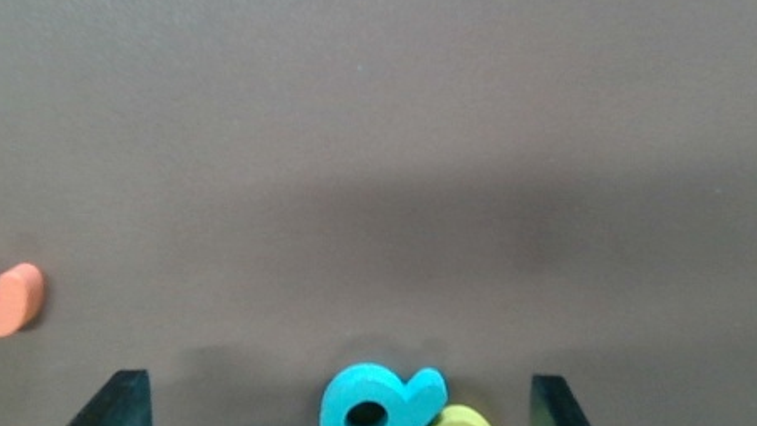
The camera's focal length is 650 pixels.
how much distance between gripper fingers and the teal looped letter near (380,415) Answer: 14 millimetres
